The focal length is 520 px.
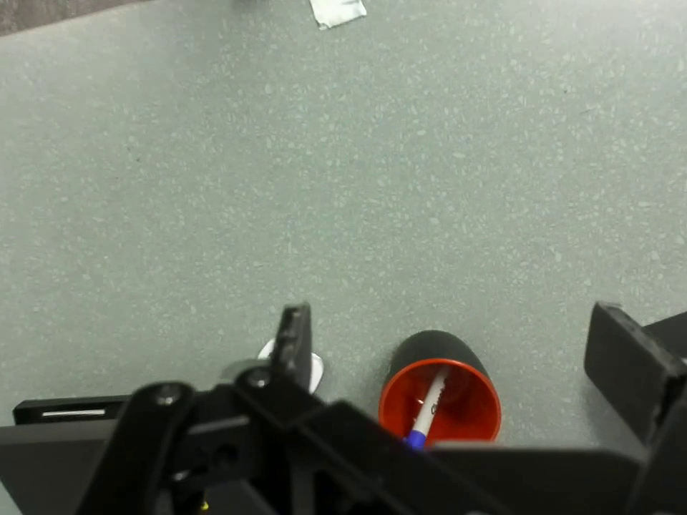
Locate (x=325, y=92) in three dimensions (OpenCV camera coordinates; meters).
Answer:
(-0.014, -0.136, 0.432)

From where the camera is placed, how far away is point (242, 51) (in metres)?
0.434

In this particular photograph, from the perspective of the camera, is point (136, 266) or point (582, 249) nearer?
point (582, 249)

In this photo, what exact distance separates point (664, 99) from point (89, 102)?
0.470 metres

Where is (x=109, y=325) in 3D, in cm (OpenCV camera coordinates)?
(-22.6, 6.6, 50.8)

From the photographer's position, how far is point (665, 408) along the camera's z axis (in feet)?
0.398

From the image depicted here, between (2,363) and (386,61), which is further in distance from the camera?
(2,363)

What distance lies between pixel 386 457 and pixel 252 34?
414mm

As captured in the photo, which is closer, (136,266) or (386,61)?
(386,61)

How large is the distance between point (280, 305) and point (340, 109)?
7.14 inches

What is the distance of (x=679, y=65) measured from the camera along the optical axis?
0.391 m

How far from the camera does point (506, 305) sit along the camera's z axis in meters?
0.452

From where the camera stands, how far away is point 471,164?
429 mm

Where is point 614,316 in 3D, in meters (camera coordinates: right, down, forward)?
(0.075, 0.016, 0.146)

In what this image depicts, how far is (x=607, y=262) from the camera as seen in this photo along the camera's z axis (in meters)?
0.432

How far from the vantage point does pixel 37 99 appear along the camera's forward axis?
0.466 m

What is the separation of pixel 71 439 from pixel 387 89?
1.333ft

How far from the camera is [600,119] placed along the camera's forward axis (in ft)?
1.336

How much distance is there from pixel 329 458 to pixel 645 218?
419 mm

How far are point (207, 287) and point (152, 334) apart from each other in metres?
0.075

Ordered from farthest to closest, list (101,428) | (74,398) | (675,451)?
(74,398)
(101,428)
(675,451)

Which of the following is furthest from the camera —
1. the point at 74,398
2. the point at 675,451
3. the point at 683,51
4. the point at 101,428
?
the point at 74,398

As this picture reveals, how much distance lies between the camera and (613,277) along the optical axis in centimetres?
43.3
